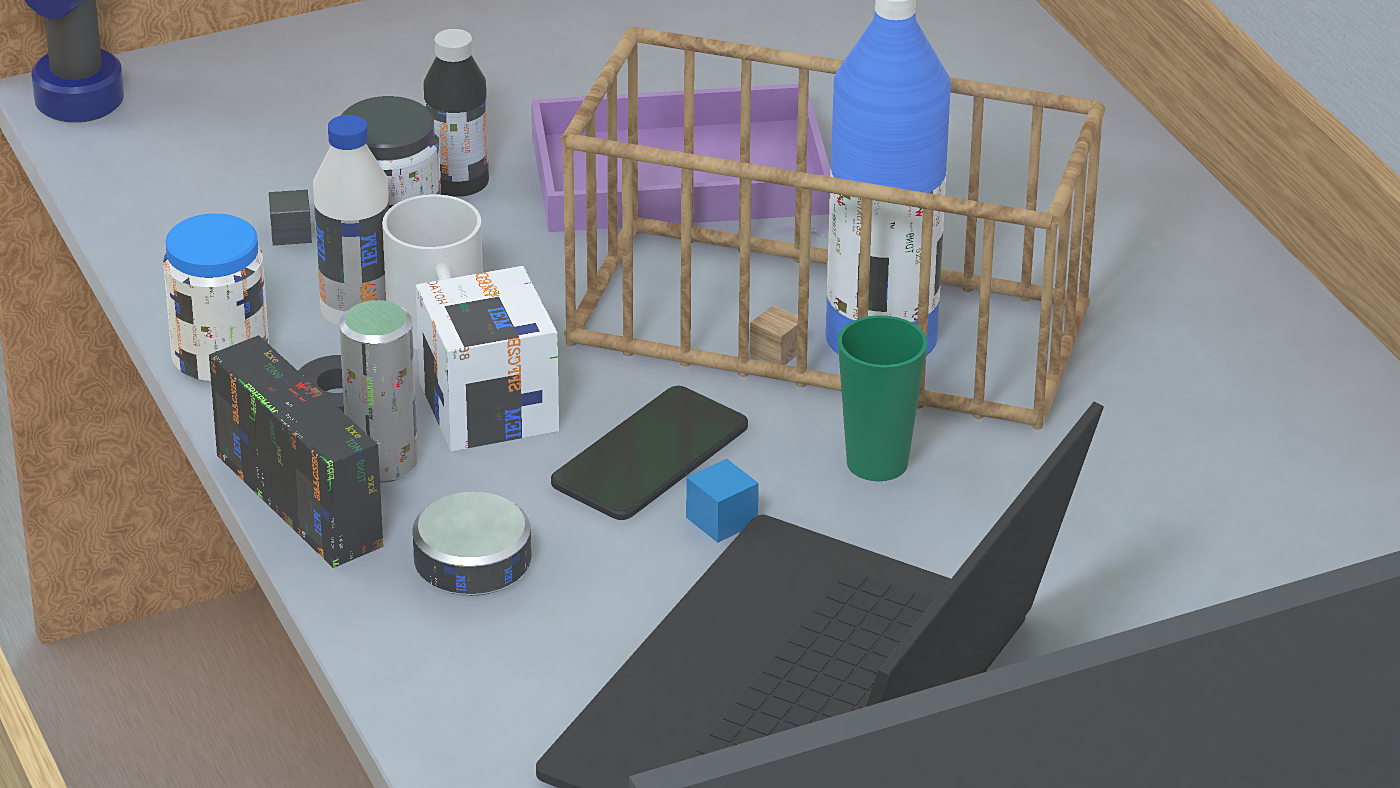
what is distance of point [204, 512] to the camera
[A] 3.74 metres
[B] 1.87 metres
[A]

Calculate the distance from point [904, 554] to the bottle near [349, 220].
[A] 1.11 metres
[B] 0.52 metres
[C] 2.38 metres
[B]

How much distance separates the camera from point [244, 589]?
[A] 6.00 metres
[B] 3.82 metres
[C] 1.55 metres
[D] 2.43 metres
[B]

Quick check: how far is the can near [381, 382] from point [625, 299]?
[A] 0.42 metres
[B] 0.25 metres
[C] 0.70 metres
[D] 1.19 metres
[B]

distance the block near [774, 336] and the cup near [880, 393]
[A] 0.33 metres
[B] 0.18 metres
[B]

What's the depth of the can near [381, 382] in this frame?
[A] 1.27 metres
[B] 2.87 metres
[C] 1.91 metres
[B]

